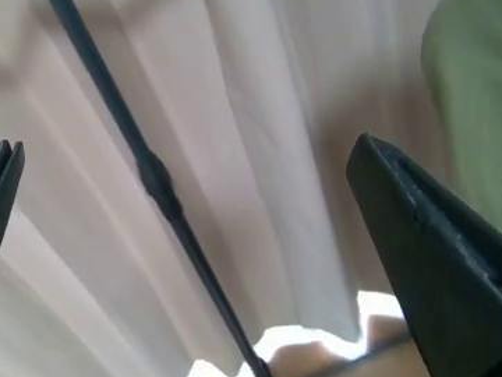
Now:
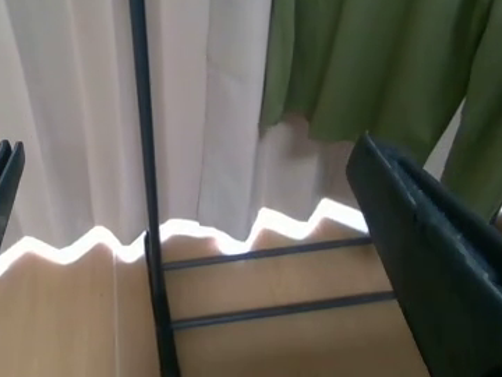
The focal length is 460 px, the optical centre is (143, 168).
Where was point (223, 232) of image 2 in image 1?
[331, 334]
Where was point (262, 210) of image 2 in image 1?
[360, 294]
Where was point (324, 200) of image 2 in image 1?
hidden
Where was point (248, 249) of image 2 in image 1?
[365, 349]
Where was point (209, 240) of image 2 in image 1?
[318, 346]
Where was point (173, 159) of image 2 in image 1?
[255, 286]
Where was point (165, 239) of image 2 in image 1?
[270, 356]
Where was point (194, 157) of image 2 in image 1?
[275, 277]
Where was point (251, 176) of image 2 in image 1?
[344, 287]
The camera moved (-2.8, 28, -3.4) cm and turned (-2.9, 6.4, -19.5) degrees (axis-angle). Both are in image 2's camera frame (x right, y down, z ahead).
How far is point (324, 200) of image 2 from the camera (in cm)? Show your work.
Same point in image 1: hidden, so can't triangulate
Depth by eye ≈ 112.3 cm
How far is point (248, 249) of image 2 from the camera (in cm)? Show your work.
Same point in image 1: (365, 349)
Lens distortion: small
Without the rotation = (365, 349) rotated by (2.9, -6.4, 19.5) degrees = (238, 368)
Disparity in y = 368 - 249 = 119 px
Pixels from centre = 368 - 168 = 200 px
Depth = (focal length × move down - pixels from centre × move ahead) / disparity = (460 × 28 - 200 × (-3.4)) / 119 = (12880 - (-680)) / 119 = 13560 / 119 = 113.9 cm
